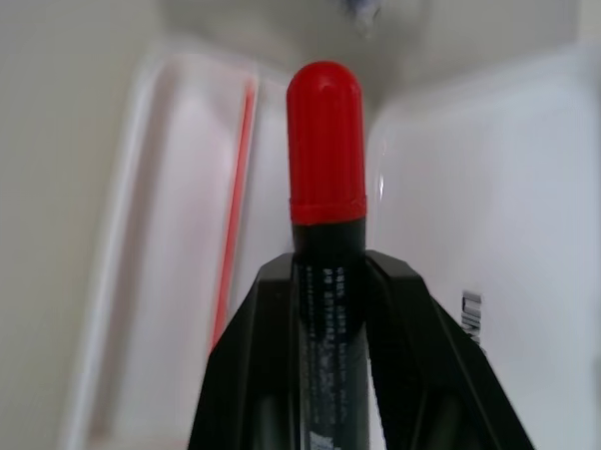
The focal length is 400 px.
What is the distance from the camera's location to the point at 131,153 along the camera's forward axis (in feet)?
0.45

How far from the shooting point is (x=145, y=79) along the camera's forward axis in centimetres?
14.2

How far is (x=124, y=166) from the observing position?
0.442 feet

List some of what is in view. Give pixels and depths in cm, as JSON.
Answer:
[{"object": "red marker", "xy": [325, 159], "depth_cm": 8.4}]

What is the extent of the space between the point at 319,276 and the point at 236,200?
7.2cm

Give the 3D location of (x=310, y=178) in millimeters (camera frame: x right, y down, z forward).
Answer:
(2, -10, 86)

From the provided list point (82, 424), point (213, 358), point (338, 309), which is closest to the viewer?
point (213, 358)

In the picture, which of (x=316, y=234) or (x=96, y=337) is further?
(x=96, y=337)

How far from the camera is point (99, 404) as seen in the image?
12.2 centimetres

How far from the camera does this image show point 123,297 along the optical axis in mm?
129

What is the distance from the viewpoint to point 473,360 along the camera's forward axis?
6.4 centimetres

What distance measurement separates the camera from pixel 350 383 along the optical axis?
0.09 metres

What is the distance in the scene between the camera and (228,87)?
15.5 cm

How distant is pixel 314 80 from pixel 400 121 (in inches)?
4.89

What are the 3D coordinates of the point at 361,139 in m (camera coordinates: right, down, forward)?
(0.014, -0.020, 0.090)

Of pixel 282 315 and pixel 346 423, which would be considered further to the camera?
pixel 346 423

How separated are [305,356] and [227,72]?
0.12 metres

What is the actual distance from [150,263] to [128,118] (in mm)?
52
